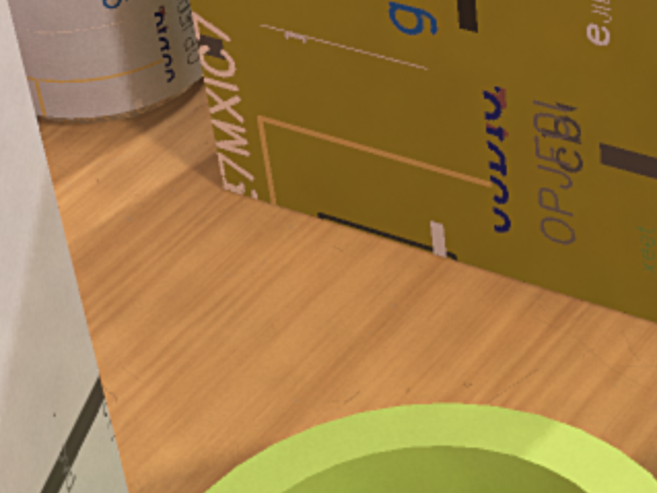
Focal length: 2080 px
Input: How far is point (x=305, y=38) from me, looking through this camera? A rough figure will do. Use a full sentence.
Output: Looking through the camera, point (x=305, y=38) is about 48 cm away.
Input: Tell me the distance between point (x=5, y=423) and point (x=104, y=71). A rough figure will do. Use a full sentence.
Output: Point (x=5, y=423) and point (x=104, y=71) sit about 23 cm from each other.
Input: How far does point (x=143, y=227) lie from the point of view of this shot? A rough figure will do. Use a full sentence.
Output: The estimated depth of point (x=143, y=227) from the camera is 52 cm.
